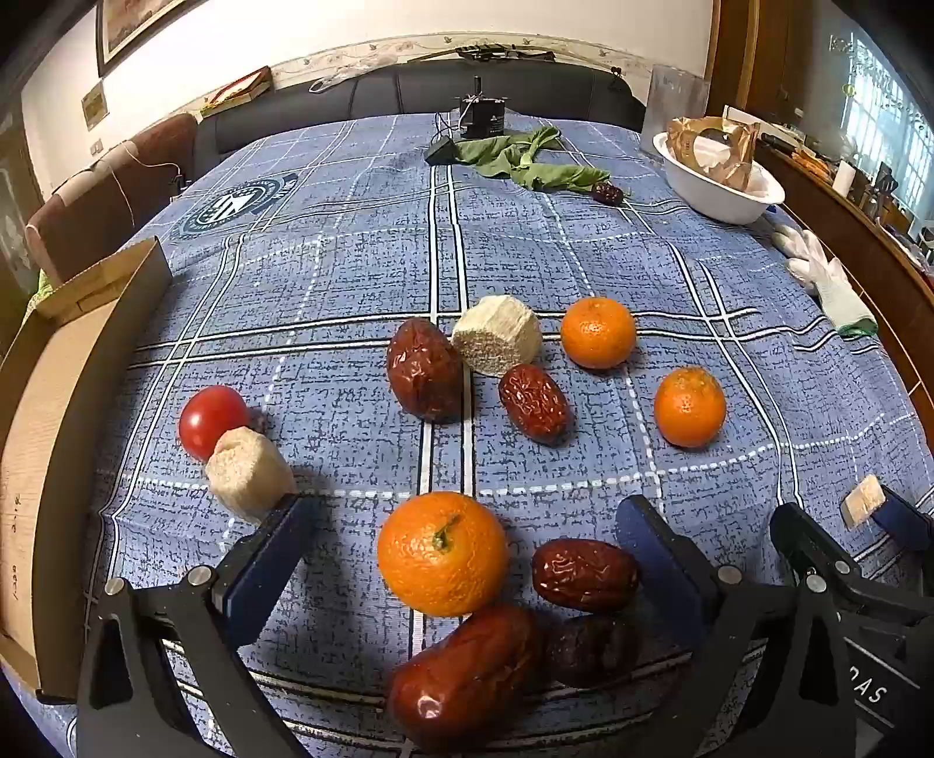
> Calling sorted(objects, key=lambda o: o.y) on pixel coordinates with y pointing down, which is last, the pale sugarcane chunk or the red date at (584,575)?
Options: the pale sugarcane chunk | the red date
the red date
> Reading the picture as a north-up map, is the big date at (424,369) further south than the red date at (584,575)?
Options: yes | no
no
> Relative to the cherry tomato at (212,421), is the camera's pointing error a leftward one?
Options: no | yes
no
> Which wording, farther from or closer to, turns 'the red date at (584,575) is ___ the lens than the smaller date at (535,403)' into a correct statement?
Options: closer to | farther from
closer to
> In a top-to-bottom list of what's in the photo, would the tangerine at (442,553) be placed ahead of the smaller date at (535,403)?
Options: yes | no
no
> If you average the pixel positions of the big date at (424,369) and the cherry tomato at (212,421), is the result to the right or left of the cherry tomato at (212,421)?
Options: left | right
right
